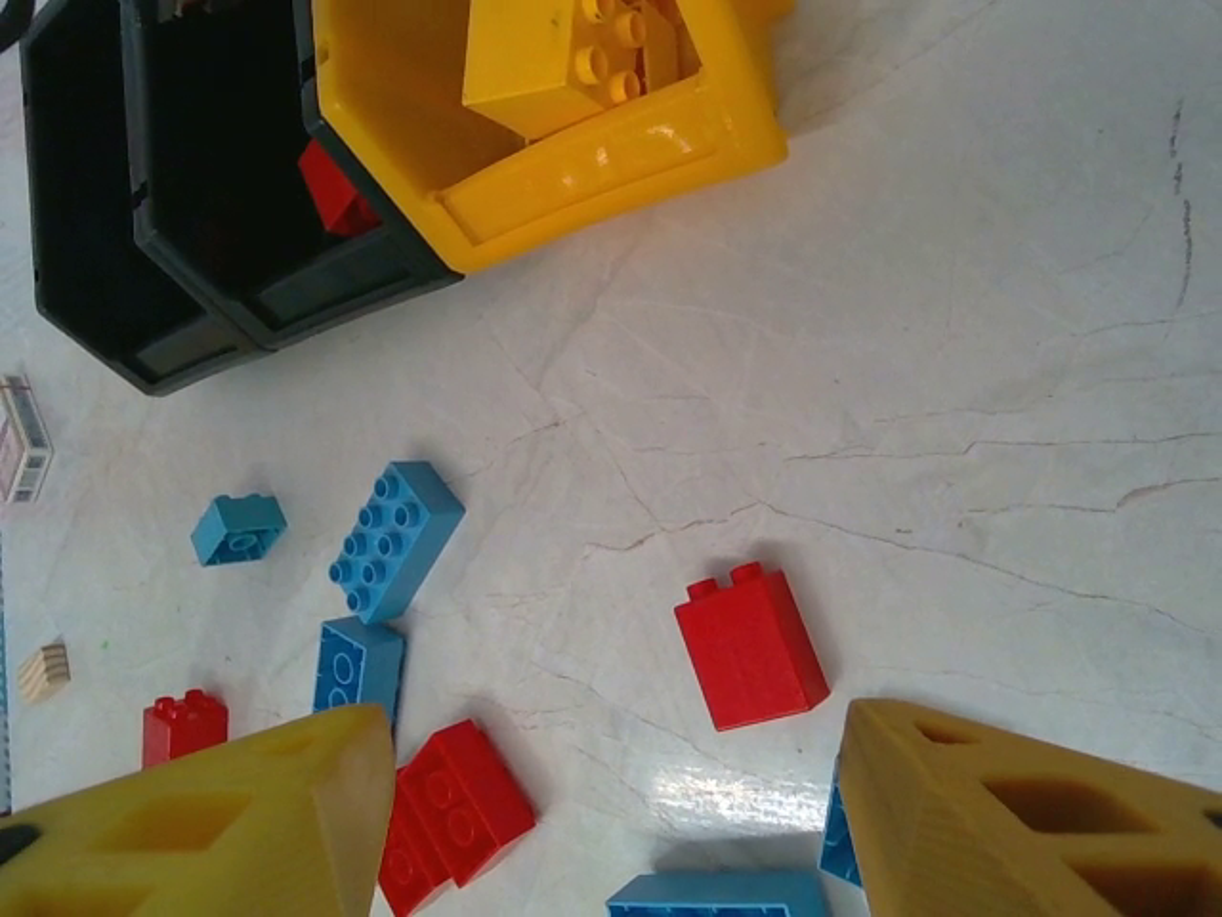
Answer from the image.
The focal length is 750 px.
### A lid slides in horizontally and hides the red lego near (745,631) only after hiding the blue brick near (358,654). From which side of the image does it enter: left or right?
left

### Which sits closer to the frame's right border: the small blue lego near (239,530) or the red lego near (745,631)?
the red lego

